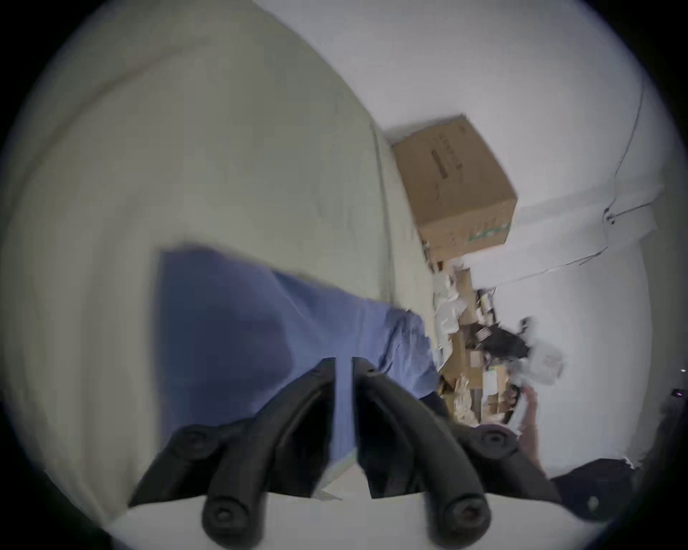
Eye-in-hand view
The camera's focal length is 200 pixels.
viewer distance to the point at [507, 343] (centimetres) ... 26.6
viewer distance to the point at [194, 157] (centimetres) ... 11.2
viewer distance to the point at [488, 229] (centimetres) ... 86.3
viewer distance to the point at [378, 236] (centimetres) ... 39.0
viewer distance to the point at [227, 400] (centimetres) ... 10.0
